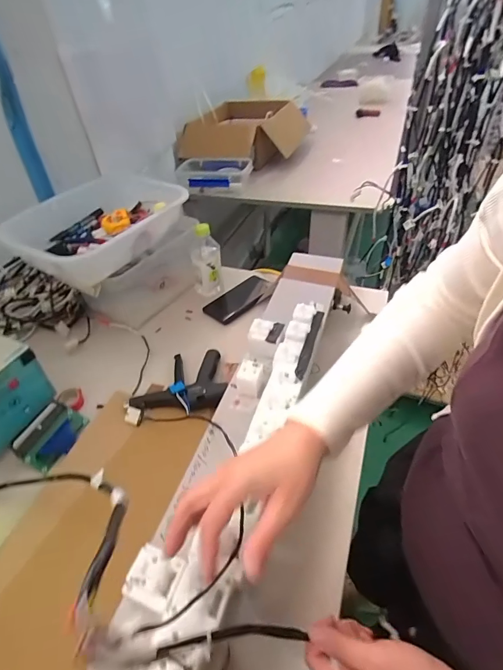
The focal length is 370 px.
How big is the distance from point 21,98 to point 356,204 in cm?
94.0

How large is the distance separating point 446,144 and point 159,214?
813mm

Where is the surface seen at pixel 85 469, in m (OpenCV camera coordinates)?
(-0.250, 0.202, 0.548)

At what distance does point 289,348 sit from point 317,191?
4.655 feet

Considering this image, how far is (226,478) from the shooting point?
0.32 meters

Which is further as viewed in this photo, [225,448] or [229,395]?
[229,395]

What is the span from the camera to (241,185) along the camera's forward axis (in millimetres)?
1346

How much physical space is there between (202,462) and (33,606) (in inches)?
9.67

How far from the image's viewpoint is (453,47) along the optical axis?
0.86 metres

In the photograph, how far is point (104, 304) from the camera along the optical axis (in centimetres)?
84.5

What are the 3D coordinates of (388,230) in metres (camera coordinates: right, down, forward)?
(0.424, -0.322, 1.188)

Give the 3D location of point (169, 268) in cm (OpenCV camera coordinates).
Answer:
(-18.4, -14.7, 82.8)

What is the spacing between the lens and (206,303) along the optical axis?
2.766ft

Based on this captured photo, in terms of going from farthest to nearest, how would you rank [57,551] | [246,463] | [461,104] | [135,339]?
1. [461,104]
2. [135,339]
3. [57,551]
4. [246,463]

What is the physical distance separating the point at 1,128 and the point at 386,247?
1.14 metres

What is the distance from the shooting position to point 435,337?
15.71 inches

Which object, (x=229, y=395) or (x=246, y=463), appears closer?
(x=246, y=463)

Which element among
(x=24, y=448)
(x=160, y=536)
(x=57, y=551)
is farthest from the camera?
(x=24, y=448)

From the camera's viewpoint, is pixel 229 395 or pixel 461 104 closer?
pixel 229 395

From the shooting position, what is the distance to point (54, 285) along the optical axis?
846mm

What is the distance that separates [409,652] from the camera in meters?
0.32

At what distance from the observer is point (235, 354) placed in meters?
0.73

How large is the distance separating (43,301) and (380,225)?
1.01m
